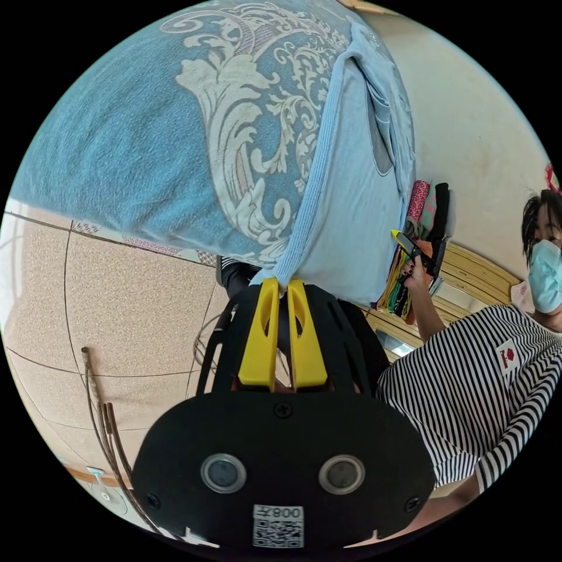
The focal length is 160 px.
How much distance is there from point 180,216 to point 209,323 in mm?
881

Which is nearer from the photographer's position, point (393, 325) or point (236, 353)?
point (236, 353)

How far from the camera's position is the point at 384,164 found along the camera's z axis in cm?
28.9

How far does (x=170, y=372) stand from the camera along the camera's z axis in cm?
78.4

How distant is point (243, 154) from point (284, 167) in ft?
0.129

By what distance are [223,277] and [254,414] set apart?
0.654 metres

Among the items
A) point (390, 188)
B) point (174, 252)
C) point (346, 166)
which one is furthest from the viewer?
point (174, 252)

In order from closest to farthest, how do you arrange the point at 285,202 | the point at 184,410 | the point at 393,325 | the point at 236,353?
the point at 184,410
the point at 236,353
the point at 285,202
the point at 393,325

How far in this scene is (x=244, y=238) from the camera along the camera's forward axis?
133 mm

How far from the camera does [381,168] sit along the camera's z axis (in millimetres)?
282

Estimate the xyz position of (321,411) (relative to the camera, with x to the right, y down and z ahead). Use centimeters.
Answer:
(1.4, 4.4, 4.6)

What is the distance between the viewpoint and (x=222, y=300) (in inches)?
34.19

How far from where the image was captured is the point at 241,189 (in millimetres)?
98

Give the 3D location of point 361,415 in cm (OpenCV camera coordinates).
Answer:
(2.8, 4.7, 4.3)

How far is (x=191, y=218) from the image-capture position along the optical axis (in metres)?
0.096

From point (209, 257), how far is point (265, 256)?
64.2 cm

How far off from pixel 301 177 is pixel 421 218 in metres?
1.187

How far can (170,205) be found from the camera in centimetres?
8.2

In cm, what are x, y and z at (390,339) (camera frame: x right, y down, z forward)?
(130.1, 66.0, 164.4)

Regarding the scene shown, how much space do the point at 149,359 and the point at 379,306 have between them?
127.9 cm

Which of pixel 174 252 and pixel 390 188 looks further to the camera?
pixel 174 252

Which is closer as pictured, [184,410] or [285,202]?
[184,410]

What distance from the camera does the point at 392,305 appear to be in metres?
0.773
